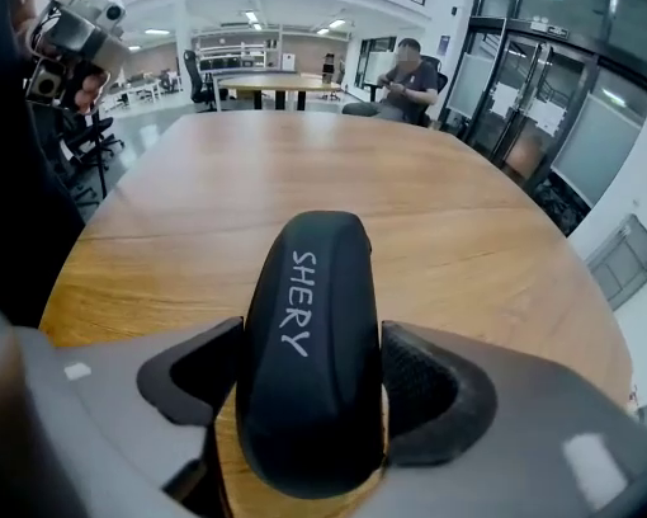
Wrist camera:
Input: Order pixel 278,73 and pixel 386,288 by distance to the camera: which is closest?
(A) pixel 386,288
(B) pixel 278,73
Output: (A)
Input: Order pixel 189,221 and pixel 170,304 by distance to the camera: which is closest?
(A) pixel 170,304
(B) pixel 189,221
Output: (A)
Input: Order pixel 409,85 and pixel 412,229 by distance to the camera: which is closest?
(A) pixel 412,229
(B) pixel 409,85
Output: (A)
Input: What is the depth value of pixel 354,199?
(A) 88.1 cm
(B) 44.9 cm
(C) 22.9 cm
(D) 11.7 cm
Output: (C)
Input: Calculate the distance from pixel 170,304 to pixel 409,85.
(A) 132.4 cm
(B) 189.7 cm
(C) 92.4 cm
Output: (B)
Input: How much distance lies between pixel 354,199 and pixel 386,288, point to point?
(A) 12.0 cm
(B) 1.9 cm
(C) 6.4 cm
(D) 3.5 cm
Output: (A)
